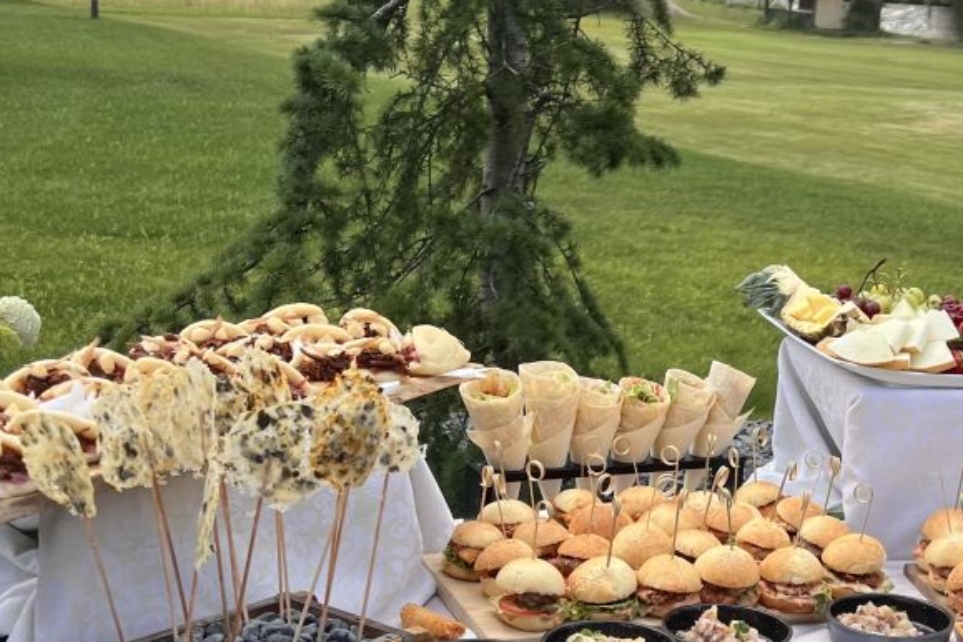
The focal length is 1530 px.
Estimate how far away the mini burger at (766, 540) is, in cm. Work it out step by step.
Edge pixels: (738, 545), (780, 524)
True span ≈ 9.4 cm
Apparent span = √((780 - 738)² + (545 - 524)²) = 47 px
Distance = focal length × true span / apparent span = 1530 × 9.4 / 47 = 306.0 cm
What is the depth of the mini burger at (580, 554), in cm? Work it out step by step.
Edge pixels: (553, 563), (603, 537)
True span ≈ 10.8 cm
Apparent span = √((603 - 553)² + (563 - 537)²) = 56 px
Distance = focal length × true span / apparent span = 1530 × 10.8 / 56 = 295.1 cm
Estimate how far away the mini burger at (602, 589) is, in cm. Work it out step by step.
Edge pixels: (566, 583), (638, 583)
True span ≈ 13.2 cm
Apparent span = 638 - 566 = 72 px
Distance = focal length × true span / apparent span = 1530 × 13.2 / 72 = 280.5 cm
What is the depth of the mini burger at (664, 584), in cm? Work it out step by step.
Edge pixels: (637, 584), (701, 584)
True span ≈ 12.0 cm
Apparent span = 701 - 637 = 64 px
Distance = focal length × true span / apparent span = 1530 × 12.0 / 64 = 286.9 cm
